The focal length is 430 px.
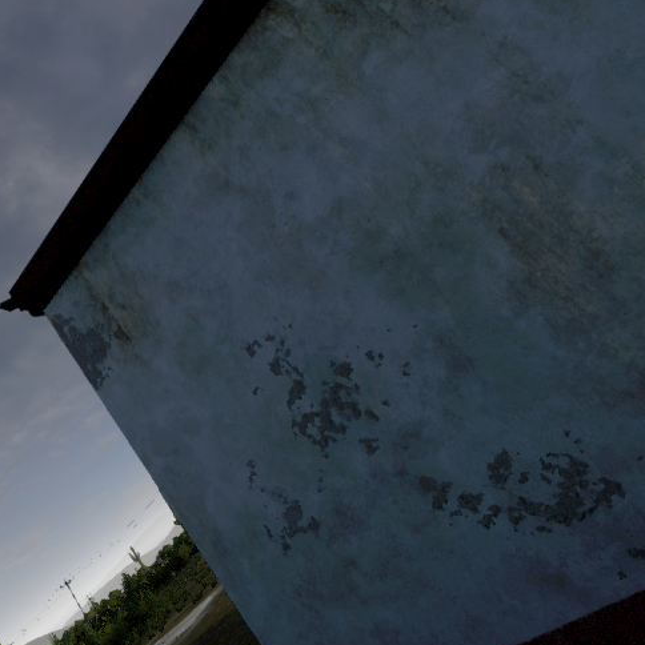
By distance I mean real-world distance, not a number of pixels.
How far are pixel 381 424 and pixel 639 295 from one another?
121cm

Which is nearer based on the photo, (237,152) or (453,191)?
(453,191)

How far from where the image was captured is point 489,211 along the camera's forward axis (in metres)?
1.93

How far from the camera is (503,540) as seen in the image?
2.04 meters

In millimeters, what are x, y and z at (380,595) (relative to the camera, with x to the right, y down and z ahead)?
(292, 1411, 2273)

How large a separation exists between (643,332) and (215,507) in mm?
2348

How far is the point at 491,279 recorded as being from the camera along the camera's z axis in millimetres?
1953

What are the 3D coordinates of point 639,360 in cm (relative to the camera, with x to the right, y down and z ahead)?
(126, 15, 180)

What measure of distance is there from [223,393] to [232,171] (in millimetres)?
1277

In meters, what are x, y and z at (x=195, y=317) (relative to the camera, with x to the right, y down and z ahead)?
(-0.77, -0.03, 2.51)

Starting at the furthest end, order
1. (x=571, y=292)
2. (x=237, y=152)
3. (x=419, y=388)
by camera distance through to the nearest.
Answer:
(x=237, y=152)
(x=419, y=388)
(x=571, y=292)

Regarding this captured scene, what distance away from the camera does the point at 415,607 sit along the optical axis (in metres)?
2.22

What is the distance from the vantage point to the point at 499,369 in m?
1.98

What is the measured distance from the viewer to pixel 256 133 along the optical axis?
89.1 inches

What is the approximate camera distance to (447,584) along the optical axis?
2150 mm

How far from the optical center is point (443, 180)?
1.98 m

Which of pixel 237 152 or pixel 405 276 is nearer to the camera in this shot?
pixel 405 276

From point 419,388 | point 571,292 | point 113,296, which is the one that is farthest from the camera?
point 113,296

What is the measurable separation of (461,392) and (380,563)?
100 centimetres

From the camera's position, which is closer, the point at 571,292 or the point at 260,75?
the point at 571,292

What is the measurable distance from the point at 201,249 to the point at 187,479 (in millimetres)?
1425

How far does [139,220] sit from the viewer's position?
8.47 ft

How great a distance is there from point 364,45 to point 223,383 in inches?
75.2
